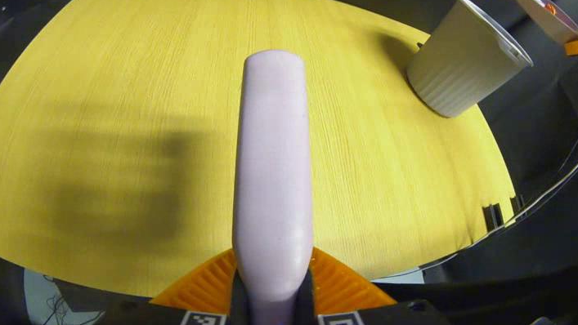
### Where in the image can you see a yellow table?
(114, 101)

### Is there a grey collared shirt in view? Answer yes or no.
no

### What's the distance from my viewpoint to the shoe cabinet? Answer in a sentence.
The camera can't see the shoe cabinet from here.

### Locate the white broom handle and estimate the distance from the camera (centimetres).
(271, 158), 11.2 cm

